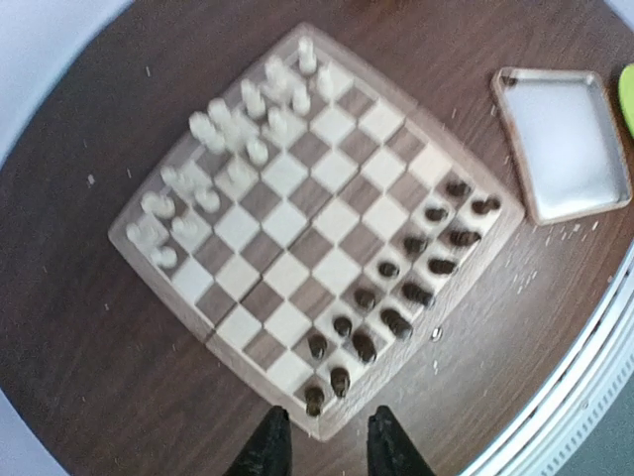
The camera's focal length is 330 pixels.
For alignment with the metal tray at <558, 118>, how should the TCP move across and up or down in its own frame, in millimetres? 263mm right, 98mm up
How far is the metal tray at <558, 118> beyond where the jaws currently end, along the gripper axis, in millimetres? 276mm
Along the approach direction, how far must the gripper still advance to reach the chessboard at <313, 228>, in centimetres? 19.5cm
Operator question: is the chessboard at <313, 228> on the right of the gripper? Nope
